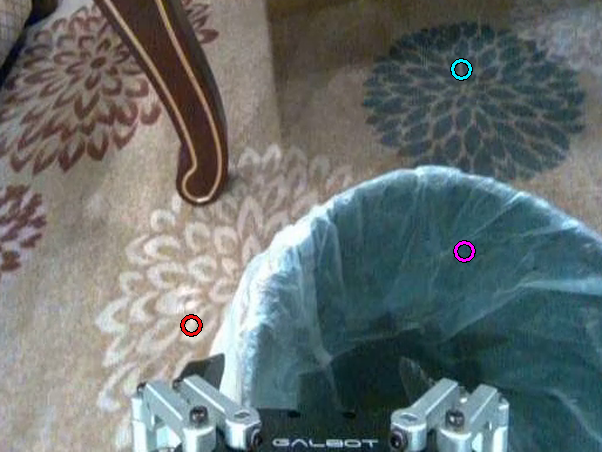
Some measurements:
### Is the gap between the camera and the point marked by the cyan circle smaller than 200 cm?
yep

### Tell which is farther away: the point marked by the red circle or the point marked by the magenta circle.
the point marked by the red circle

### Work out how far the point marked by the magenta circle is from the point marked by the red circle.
37.0 cm

